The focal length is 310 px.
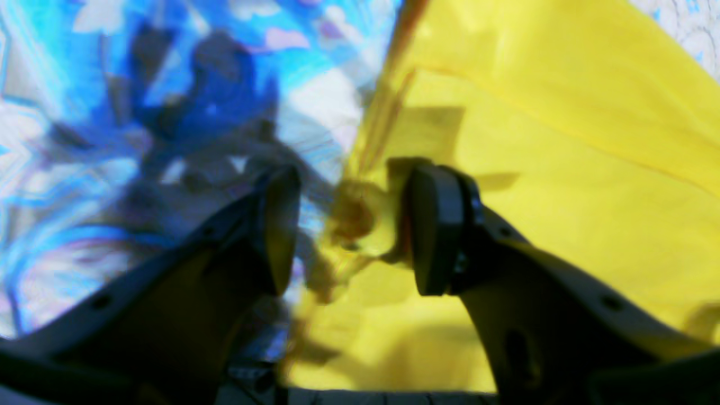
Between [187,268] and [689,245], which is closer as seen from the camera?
[187,268]

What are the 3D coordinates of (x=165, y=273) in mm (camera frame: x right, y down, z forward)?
(-43, 15, 65)

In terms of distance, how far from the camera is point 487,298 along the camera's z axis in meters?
0.087

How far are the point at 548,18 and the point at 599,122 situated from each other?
5.4 centimetres

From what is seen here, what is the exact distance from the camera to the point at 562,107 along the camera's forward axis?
0.133 metres

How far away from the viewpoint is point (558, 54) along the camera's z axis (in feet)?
0.408

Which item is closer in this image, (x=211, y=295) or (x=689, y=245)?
(x=211, y=295)

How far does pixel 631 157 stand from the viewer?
0.489 feet

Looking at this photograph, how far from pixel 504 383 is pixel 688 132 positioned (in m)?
0.158

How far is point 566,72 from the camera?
0.418ft

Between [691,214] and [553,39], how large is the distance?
13.4 centimetres

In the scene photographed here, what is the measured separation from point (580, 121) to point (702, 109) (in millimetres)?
63

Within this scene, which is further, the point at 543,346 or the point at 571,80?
the point at 571,80

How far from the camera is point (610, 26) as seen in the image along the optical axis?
0.122m

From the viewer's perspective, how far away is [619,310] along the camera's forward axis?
57 mm

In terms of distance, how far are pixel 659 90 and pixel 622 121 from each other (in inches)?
0.77

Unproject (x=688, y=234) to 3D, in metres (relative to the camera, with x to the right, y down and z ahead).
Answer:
(0.182, 0.016, 0.170)

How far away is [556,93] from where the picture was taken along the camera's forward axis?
13.0cm

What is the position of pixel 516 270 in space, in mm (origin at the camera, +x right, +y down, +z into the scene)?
(37, 16, 75)

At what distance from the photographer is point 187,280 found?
0.068m

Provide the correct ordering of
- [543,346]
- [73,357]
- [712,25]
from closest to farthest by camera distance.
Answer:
[73,357], [543,346], [712,25]

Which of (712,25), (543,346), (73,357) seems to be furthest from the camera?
(712,25)
